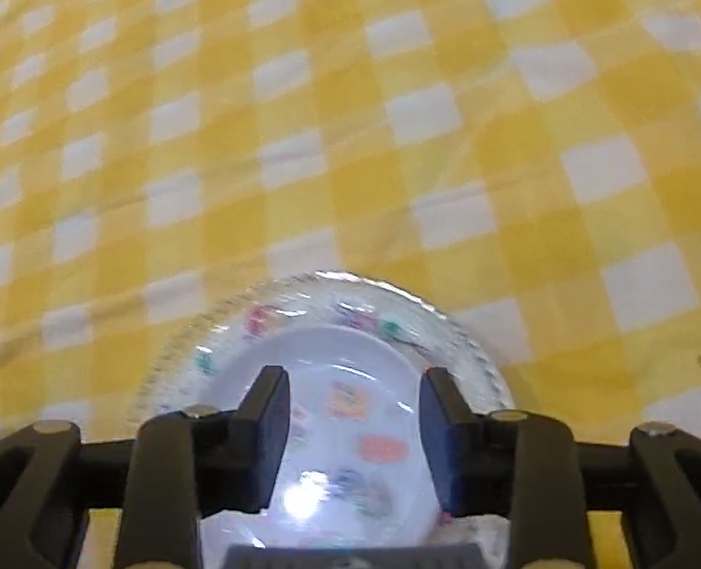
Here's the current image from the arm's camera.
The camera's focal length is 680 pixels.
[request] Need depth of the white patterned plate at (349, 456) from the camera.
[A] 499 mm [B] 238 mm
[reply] B
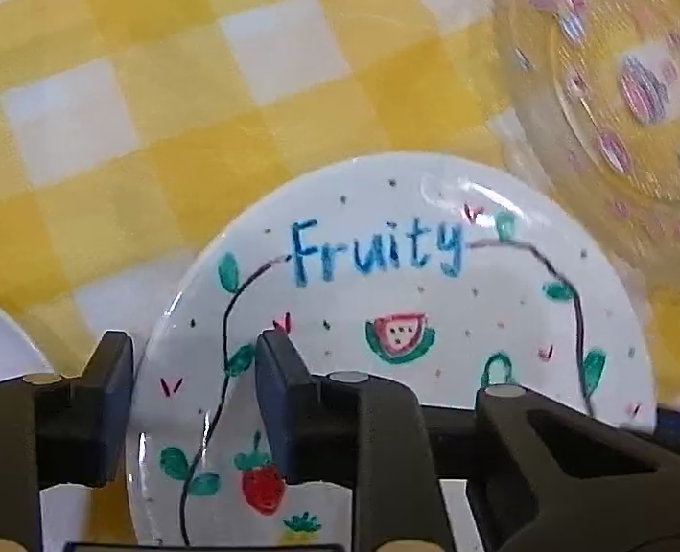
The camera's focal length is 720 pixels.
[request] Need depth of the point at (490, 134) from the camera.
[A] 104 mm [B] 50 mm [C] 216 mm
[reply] C
